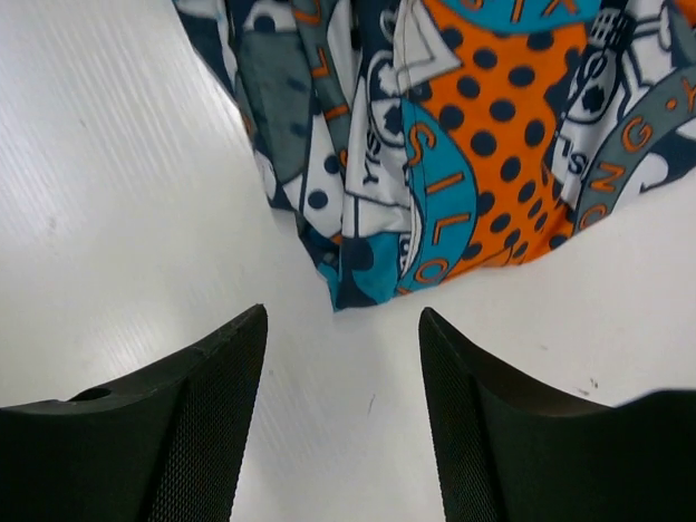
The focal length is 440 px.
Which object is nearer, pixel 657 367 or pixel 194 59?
pixel 194 59

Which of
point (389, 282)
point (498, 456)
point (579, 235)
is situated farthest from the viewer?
point (579, 235)

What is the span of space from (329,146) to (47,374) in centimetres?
21.5

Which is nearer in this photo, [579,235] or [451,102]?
[451,102]

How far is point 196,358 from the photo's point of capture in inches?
3.73

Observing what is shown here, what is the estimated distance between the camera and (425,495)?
0.324 metres

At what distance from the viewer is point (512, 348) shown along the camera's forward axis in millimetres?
310

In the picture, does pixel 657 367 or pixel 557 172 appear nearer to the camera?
pixel 557 172

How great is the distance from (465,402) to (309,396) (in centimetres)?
22.6

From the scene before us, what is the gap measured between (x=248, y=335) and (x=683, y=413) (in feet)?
0.351

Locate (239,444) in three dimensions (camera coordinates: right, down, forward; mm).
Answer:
(-29, 49, 115)

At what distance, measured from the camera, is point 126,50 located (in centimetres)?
22.6

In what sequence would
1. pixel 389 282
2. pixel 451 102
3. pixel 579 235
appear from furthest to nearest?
pixel 579 235
pixel 389 282
pixel 451 102

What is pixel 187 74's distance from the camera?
23.4 cm

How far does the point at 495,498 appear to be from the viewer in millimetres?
63

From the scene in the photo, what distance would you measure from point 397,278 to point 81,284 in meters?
0.182

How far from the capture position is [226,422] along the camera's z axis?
0.341 feet

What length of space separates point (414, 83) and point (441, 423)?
0.157 meters

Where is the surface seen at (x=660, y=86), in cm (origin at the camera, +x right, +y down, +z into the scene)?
(17.6, -9.8, 23.3)

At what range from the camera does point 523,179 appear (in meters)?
0.227

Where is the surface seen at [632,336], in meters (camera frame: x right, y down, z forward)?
(0.225, 0.060, 0.330)

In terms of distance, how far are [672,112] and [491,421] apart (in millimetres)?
267

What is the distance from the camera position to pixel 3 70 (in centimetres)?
21.8
